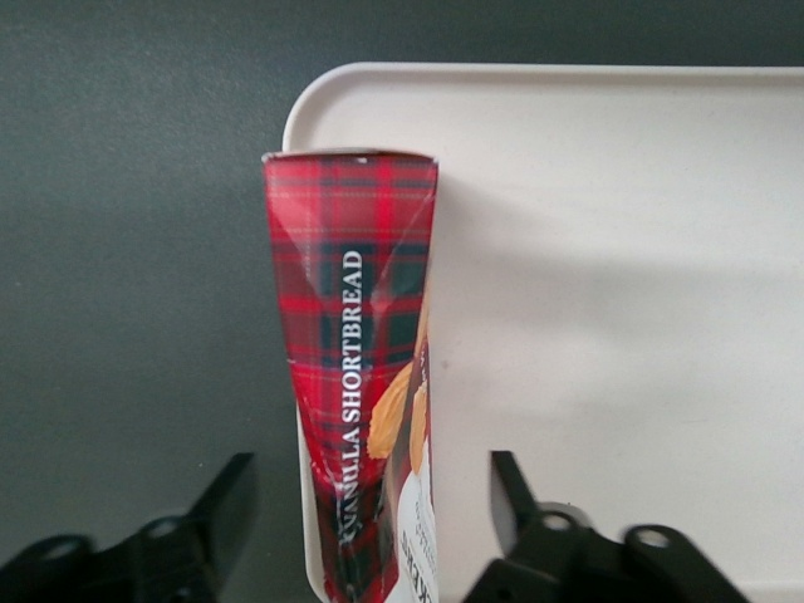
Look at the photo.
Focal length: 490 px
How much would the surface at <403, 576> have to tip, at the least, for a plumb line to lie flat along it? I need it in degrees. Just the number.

26

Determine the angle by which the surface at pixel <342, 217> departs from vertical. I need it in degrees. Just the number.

85

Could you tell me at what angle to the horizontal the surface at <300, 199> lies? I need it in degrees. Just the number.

19

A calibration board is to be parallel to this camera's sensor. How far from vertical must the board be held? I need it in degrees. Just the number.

78

